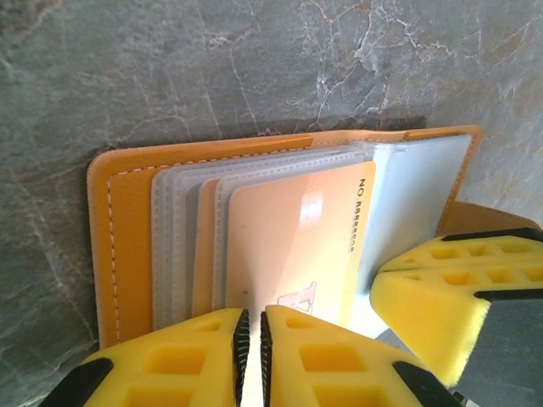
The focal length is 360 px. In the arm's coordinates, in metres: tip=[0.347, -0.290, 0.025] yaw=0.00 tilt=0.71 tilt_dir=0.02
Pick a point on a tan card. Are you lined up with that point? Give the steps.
Tan card: pixel (296, 228)
Going straight down, the gripper lands at: (246, 318)
Error right in the picture ~ 0.018 m
Error up in the picture ~ 0.021 m
Picture right, in the arm's axes = (cos(yaw), sin(yaw)) = (cos(0.00), sin(0.00)) = (1.000, 0.000)
Picture up, in the arm's axes = (-sin(yaw), cos(yaw)) = (0.000, 1.000)
Move = error right * picture right + error up * picture up = 0.018 * (1.000, 0.000) + 0.021 * (0.000, 1.000) = (0.018, 0.021) m
Target = tip + move = (0.347, -0.290) + (0.018, 0.021) = (0.365, -0.269) m
Distance to move = sqrt(0.018**2 + 0.021**2) = 0.028 m
Lined up (within 0.02 m)? 0.028 >= 0.02, so no
